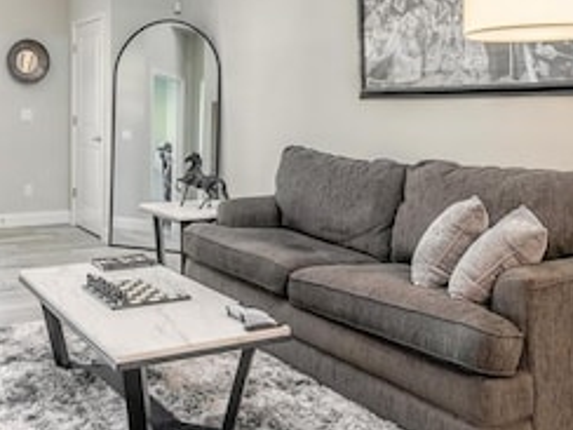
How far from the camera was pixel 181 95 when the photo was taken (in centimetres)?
578

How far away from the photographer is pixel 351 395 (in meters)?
3.00

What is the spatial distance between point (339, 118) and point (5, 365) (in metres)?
2.45

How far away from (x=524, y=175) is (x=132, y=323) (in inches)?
68.7

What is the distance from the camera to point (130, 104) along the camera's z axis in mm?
5866

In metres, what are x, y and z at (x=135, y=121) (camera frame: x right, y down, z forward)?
(-1.31, -0.81, 5.89)

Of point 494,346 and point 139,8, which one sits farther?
point 139,8

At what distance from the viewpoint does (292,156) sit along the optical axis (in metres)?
4.36

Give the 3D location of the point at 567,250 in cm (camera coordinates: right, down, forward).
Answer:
(101, 10, 294)

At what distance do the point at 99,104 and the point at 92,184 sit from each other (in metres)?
0.76

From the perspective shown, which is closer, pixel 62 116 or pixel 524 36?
pixel 524 36

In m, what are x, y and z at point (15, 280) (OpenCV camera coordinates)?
(-1.85, 0.46, 4.62)

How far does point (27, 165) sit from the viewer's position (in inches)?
256

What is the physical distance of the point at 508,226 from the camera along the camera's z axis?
2.73 meters

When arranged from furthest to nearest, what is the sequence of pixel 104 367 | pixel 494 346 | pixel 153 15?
pixel 153 15, pixel 104 367, pixel 494 346

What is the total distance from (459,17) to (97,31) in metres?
3.54

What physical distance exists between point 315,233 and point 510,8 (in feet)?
6.34

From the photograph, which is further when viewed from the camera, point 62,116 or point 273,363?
point 62,116

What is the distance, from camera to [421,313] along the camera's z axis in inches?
104

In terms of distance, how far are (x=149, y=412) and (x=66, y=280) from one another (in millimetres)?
692

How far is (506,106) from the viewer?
3512 millimetres

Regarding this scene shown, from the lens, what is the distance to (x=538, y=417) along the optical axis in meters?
2.67

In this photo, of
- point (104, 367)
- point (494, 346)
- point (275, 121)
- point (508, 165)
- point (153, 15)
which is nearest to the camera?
point (494, 346)
